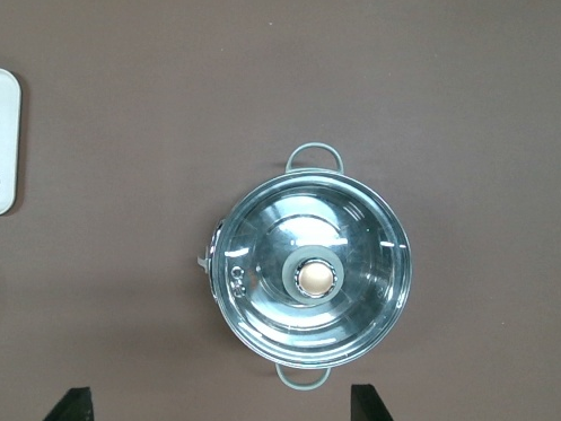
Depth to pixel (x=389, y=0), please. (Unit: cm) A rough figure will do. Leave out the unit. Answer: 67
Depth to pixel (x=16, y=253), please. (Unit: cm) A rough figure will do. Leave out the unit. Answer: 64
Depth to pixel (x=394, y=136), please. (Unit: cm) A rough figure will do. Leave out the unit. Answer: 67
